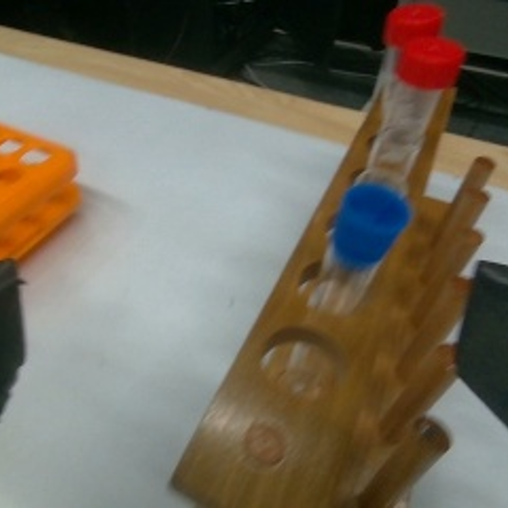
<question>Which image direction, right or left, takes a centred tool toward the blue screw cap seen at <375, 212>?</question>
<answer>right</answer>
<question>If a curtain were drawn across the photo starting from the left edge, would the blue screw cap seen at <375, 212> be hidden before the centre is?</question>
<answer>no</answer>
